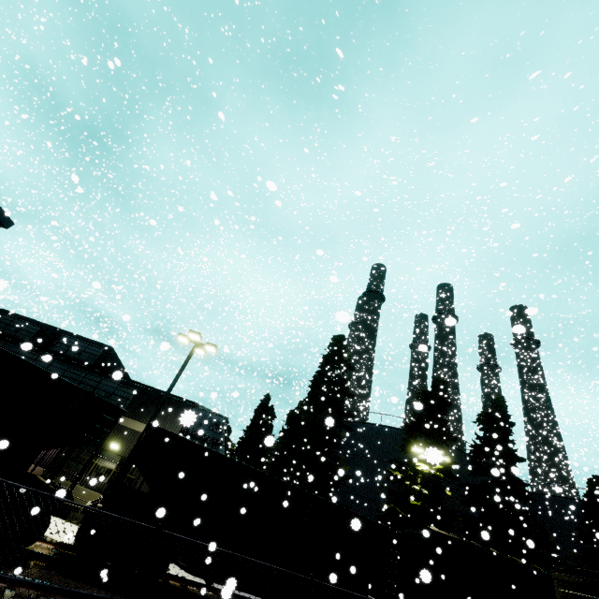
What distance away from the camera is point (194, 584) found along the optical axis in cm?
1204

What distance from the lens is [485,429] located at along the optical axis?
24.3 meters

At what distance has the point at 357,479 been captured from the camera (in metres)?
26.4

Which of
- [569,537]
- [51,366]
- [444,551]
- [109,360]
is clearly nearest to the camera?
[444,551]

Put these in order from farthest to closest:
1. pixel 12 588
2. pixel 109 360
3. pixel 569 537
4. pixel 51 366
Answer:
1. pixel 569 537
2. pixel 109 360
3. pixel 51 366
4. pixel 12 588

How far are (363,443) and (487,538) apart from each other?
2275 cm

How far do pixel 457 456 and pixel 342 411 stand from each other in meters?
11.5

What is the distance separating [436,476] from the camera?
2089 cm

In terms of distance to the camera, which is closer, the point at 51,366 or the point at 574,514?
the point at 51,366

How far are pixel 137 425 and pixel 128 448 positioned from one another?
4.47 ft

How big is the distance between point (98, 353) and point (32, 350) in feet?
14.4

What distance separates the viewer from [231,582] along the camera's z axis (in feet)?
13.3

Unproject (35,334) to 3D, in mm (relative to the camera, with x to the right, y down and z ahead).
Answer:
(-22153, 2941, 25094)

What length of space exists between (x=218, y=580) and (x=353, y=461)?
64.6 ft

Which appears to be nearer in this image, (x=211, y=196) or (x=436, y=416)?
(x=211, y=196)

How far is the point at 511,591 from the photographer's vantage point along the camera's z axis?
13398mm

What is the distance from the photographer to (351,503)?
25.5m

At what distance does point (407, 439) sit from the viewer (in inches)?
851

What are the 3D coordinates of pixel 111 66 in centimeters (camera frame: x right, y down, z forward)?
(-424, -525, 676)

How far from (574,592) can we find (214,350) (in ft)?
63.1

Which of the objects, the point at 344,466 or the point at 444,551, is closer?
the point at 444,551

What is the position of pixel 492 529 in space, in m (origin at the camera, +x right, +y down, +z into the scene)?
(13.34, 15.86, 20.67)

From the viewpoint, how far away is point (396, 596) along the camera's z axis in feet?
56.3
